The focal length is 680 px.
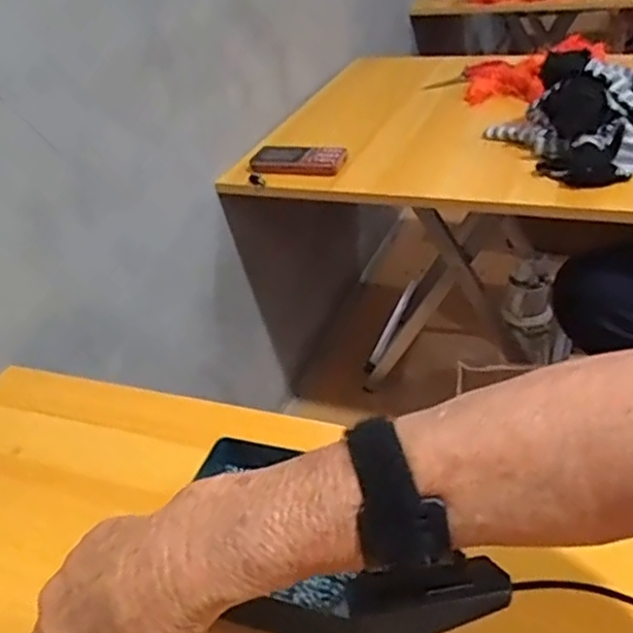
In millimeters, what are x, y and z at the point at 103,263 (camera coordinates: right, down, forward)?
(-231, -58, 733)

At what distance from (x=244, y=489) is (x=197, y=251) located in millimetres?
653

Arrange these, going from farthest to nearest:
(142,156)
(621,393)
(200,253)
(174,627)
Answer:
1. (200,253)
2. (142,156)
3. (174,627)
4. (621,393)

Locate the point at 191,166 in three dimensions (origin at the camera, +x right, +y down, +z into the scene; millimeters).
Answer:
(-160, -192, 864)

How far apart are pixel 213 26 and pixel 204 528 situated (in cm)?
76.3

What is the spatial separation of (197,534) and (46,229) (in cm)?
45.6

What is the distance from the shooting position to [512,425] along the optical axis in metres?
0.26

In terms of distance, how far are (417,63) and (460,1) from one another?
0.57 m

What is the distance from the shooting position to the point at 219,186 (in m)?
0.92

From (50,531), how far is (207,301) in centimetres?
51.5

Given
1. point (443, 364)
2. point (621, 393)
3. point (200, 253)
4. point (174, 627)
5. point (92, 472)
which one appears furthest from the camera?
point (443, 364)

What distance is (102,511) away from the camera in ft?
1.54

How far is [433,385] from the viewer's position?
4.379ft

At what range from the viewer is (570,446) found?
25.0 cm

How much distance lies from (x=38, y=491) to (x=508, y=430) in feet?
1.22

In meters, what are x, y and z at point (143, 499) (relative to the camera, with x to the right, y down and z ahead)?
(-0.120, 0.127, 0.469)

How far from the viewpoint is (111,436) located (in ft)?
1.75

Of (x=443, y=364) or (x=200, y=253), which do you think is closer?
(x=200, y=253)

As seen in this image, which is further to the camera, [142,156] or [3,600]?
[142,156]

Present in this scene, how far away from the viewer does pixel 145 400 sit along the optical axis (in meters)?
0.57

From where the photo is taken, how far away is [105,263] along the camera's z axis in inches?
29.09

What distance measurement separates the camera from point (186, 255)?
2.885 ft

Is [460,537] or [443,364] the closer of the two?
[460,537]
